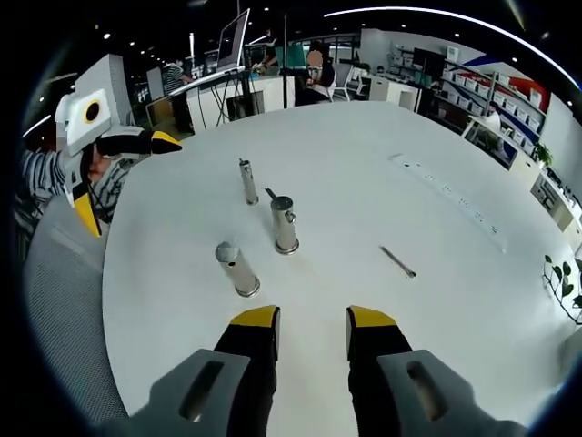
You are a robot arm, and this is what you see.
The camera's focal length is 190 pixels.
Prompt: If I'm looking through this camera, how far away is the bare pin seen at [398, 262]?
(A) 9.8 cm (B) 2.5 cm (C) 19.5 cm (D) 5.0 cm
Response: C

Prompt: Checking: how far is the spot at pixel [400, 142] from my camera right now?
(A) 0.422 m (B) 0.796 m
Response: A

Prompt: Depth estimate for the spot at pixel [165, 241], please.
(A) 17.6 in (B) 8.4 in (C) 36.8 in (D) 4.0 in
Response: B

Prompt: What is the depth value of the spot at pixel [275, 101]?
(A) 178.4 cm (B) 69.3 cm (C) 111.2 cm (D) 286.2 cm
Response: A

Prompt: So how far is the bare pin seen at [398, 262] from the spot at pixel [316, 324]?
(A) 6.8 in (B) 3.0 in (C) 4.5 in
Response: C

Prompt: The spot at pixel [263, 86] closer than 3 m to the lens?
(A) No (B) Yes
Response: B

